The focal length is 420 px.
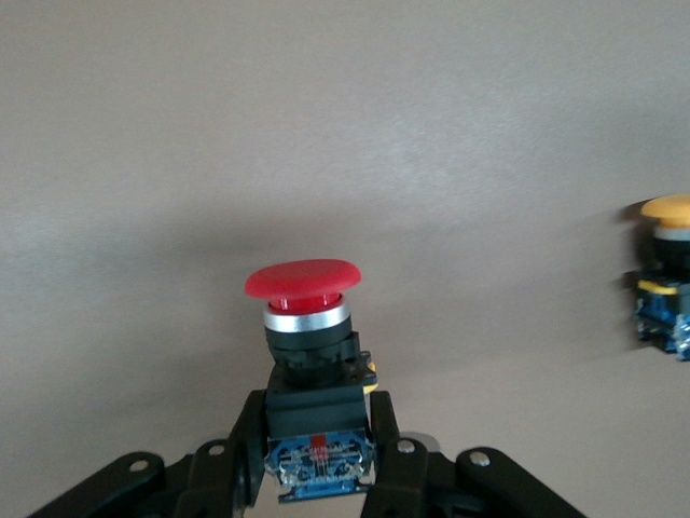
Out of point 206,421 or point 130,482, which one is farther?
point 206,421

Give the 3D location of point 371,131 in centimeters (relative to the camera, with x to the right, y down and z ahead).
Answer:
(1.2, -6.4, 20.6)

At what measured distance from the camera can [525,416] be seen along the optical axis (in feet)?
0.760

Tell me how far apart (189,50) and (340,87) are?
7.4 cm

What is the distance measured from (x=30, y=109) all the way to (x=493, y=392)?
27.5 cm

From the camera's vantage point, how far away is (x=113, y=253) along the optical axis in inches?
8.26

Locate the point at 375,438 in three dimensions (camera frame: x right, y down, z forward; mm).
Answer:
(9, 55, 129)

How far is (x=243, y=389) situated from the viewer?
0.733ft

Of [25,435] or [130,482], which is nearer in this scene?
[130,482]

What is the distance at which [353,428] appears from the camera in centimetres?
13.8

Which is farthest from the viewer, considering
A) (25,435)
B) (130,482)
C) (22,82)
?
(25,435)

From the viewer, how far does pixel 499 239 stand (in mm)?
217

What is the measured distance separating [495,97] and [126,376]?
9.37 inches

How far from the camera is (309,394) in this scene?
0.136 m

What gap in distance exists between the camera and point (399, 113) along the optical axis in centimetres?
20.6

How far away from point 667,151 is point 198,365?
26.9 cm

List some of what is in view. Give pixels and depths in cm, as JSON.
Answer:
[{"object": "orange-yellow capped button", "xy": [664, 271], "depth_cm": 20.8}]

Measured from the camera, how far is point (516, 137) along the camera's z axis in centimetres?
21.0
